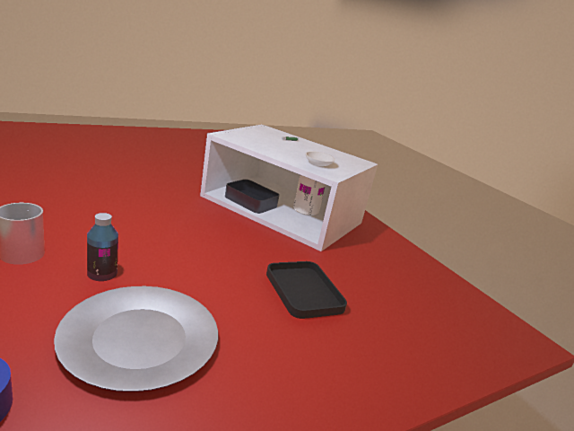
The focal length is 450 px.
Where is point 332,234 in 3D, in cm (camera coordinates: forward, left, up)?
(122.4, -12.3, -5.3)

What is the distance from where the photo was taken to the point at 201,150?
1.781 meters

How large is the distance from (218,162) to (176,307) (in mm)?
611

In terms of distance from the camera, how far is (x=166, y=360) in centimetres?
74.1

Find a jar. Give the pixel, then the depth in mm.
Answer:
(308, 196), 1327 mm

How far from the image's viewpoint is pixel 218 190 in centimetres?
140.4

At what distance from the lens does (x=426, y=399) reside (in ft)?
2.549

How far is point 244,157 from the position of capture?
147.9 cm

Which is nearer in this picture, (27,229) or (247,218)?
(27,229)

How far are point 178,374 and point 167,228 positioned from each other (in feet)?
1.699

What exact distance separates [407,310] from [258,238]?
0.421 meters

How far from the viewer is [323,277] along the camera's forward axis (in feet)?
3.466

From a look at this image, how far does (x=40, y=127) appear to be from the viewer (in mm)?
1679

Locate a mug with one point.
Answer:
(21, 233)

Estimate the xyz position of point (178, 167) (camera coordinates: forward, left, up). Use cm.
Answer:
(156.5, 37.6, 16.7)

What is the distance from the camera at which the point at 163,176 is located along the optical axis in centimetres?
146.6

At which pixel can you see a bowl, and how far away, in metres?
[320, 157], 1.256 metres

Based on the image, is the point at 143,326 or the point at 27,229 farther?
the point at 27,229

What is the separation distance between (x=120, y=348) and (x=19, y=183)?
0.732 metres

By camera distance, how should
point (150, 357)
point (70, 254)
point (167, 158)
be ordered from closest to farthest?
point (150, 357), point (70, 254), point (167, 158)

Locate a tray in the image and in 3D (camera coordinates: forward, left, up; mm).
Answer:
(253, 192), at (1426, 107, 73)
